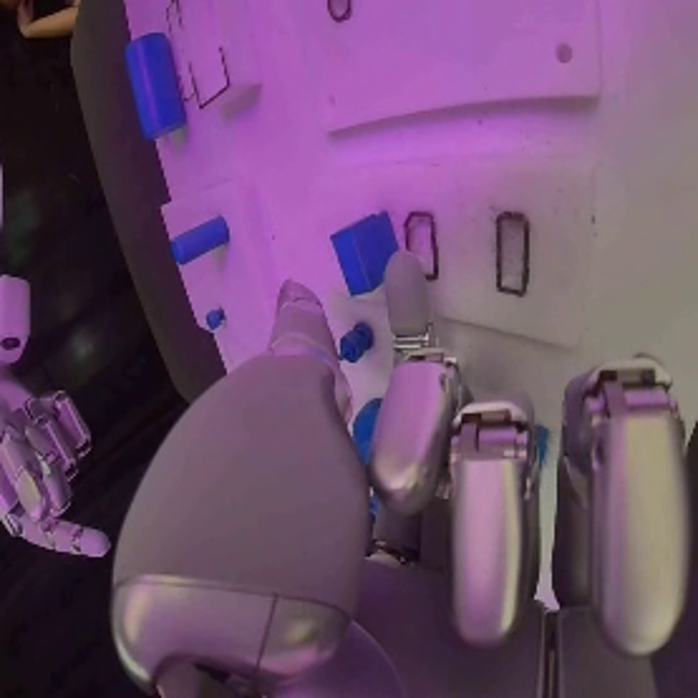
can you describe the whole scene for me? a grey robot hand is held over a pale work surface that has blue blocks and cylinders on it, plus some dark outlined shapes. purple light washes over most of it, and another robot hand is visible at the left against a dark floor.
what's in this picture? a metallic robot hand reaching over a pale surface with several blue pieces on it, lit in purple.
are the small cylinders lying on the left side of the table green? no, they're blue.
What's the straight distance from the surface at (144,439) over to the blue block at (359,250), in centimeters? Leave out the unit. 112.6
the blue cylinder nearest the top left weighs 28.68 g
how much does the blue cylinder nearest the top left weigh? it weighs 28.68 g.
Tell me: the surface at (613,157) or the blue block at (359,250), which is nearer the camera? surface at (613,157)
